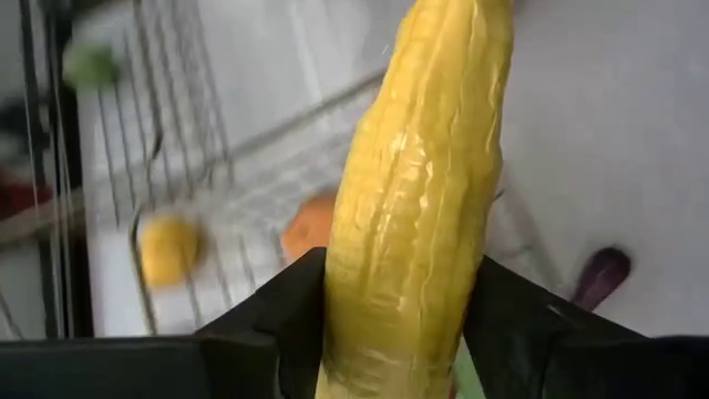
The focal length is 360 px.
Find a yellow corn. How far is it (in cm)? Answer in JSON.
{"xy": [427, 190], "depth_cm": 7.1}
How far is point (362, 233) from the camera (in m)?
0.08
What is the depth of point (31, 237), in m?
0.41
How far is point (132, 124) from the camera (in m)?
0.40
